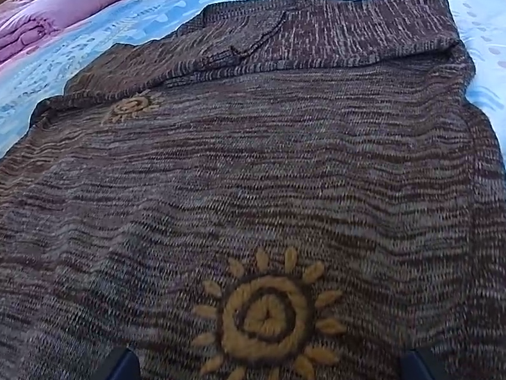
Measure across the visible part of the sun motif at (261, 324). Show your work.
Real size ≈ 4.3 cm
Opposite edges: (213, 328), (339, 320)
Size in pixels = √((339 - 213)² + (328 - 320)²) = 126 px
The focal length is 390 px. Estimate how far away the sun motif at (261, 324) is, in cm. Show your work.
Distance from the camera = focal length × real size / size in pixels = 390 × 4.3 / 126 = 13.3 cm
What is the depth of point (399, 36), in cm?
26.3
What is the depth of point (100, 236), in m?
0.180
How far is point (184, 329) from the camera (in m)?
0.139
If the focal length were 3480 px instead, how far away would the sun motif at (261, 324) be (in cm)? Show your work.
Distance from the camera = focal length × real size / size in pixels = 3480 × 4.3 / 126 = 118.8 cm
